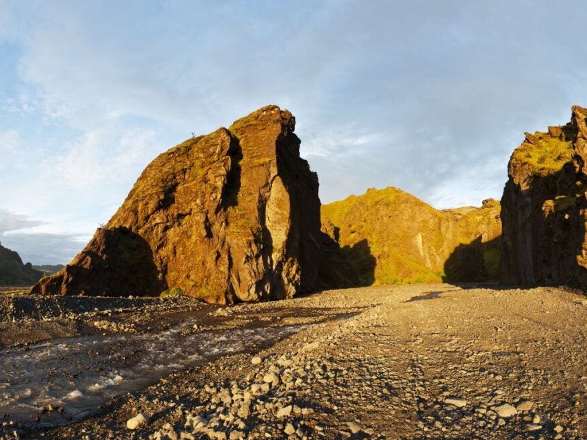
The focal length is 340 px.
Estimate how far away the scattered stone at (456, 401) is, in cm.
623.4
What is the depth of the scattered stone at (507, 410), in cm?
572.3
